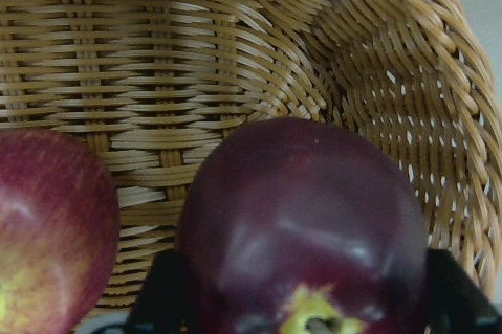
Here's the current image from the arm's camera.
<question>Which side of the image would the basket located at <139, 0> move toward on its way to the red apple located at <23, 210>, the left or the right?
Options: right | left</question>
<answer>left</answer>
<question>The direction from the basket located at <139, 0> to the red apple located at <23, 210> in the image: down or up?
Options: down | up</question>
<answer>down</answer>
